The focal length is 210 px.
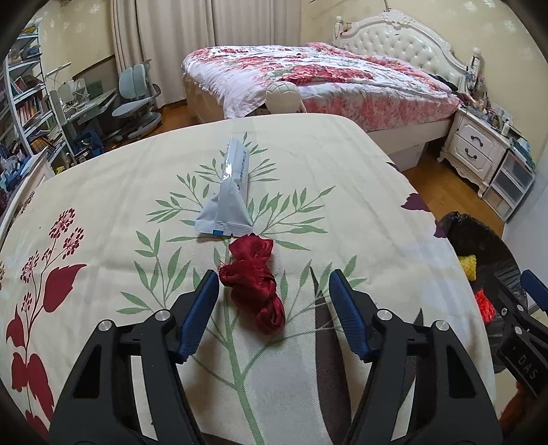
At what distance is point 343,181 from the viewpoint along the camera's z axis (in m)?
0.20

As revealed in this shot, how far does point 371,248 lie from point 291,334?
0.09 metres

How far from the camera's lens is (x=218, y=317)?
0.386 ft

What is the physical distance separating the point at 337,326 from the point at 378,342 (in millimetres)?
55

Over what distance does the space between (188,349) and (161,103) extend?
2946 mm

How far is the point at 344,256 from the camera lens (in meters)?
0.15

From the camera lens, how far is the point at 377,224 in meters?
0.17

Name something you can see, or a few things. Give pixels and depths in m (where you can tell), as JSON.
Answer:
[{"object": "dark red mesh wad", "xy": [255, 280]}, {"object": "bin", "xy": [479, 239]}, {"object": "floral tablecloth", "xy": [342, 191], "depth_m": 0.190}, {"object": "grey foil wrapper", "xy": [230, 196], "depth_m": 0.153}]

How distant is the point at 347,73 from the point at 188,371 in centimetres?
90.3

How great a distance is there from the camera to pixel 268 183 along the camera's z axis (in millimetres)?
198

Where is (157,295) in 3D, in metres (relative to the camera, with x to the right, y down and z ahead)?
(-0.082, 0.052, 0.125)

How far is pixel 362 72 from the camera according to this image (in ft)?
2.21

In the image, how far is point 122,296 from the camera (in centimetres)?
12.1

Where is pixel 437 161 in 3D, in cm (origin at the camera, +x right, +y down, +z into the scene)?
(141.2, -51.7, 137.6)

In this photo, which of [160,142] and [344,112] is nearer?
[160,142]

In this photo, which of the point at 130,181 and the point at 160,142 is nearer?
the point at 130,181

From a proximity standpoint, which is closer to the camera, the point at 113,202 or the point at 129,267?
the point at 129,267

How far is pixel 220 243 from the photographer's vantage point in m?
0.15
